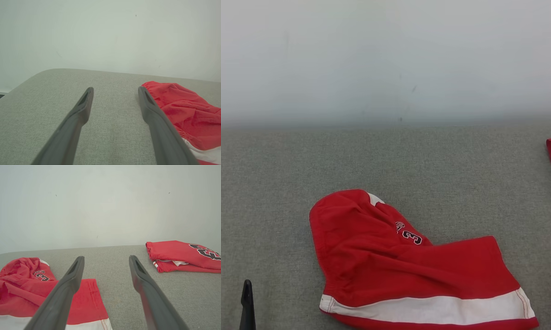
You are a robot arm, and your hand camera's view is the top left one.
Q: Estimate how far from the lens point (105, 154) is. Measure in inches.
A: 7.3 in
Q: I'm wondering how far the garment located at (197, 114) is from point (132, 8). Measure in inches.
A: 21.3 in
Q: If I'm looking through this camera, how far away is the garment located at (197, 114) in inches?
A: 8.3 in
Q: Estimate depth: point (117, 64). Measure in inches.
A: 25.9 in
Q: how far away is point (72, 69) from point (209, 86)
Measure in inches.
A: 23.3 in
Q: depth from camera for point (209, 86)
Measure in inches.
A: 17.2 in
Q: I want to know how far point (135, 96) is from point (83, 37). Measure in inches.
A: 17.8 in
